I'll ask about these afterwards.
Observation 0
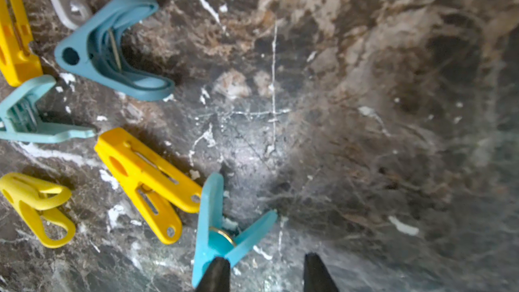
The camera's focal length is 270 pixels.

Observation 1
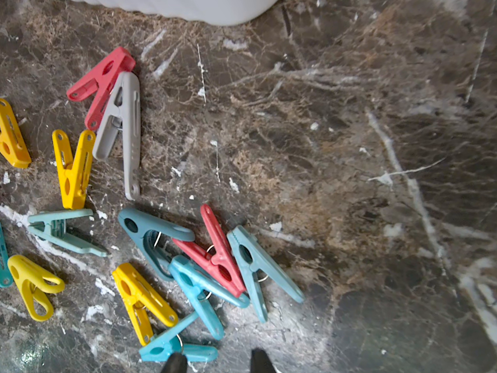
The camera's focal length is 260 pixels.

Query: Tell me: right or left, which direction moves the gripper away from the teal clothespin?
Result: right
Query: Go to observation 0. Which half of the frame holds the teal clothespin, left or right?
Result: left
